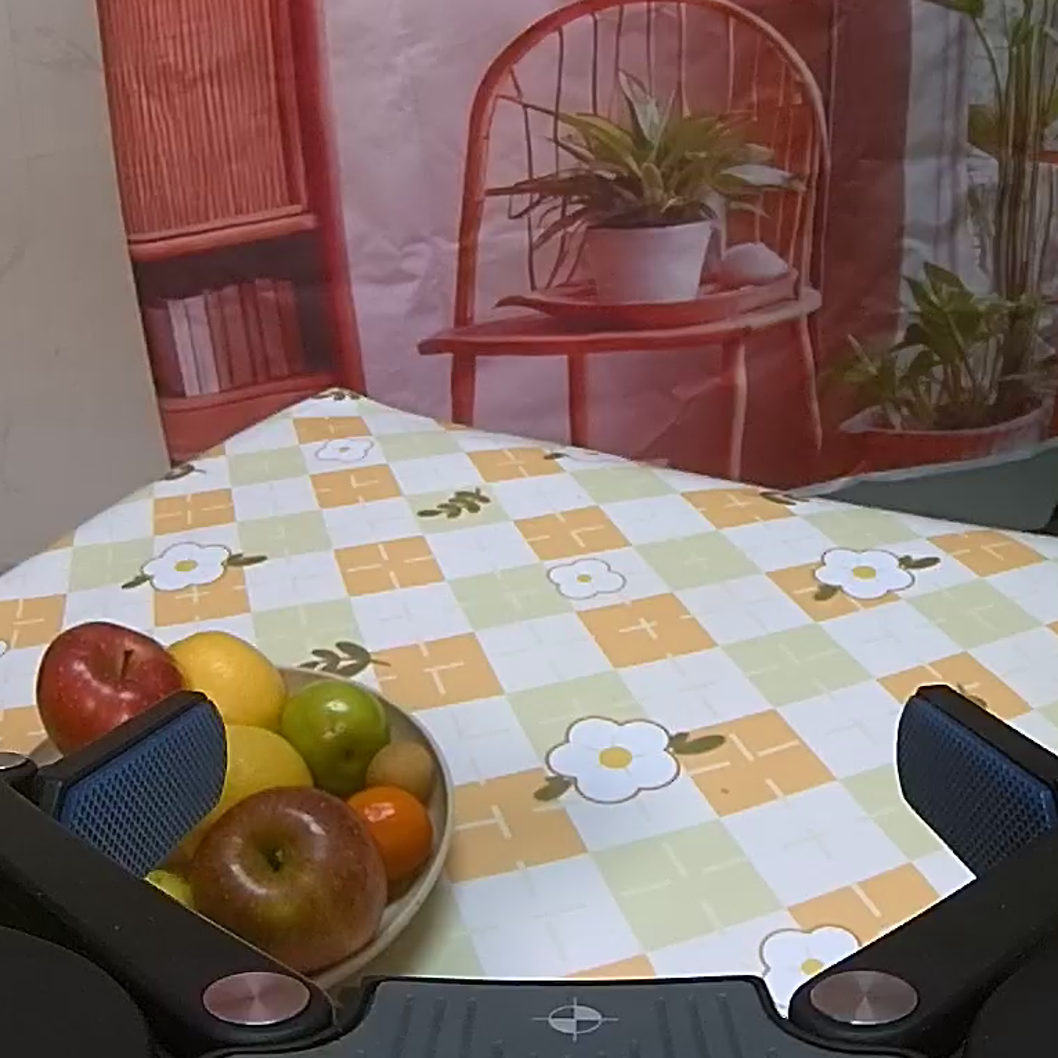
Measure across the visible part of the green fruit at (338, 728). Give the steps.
Physical span: about 4.1 cm
Edge pixels: (309, 686), (366, 768)
Span in pixels = sqrt((366 - 309)^2 + (768 - 686)^2) = 100 px
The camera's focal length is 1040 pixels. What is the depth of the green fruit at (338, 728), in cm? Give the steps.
Distance from the camera = focal length * physical span / span in pixels = 1040 * 4.1 / 100 = 42.6 cm
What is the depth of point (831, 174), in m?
1.107
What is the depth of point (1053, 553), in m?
0.569
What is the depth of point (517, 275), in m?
1.053
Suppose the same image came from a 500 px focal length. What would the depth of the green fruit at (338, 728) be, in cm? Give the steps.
Distance from the camera = focal length * physical span / span in pixels = 500 * 4.1 / 100 = 20.5 cm
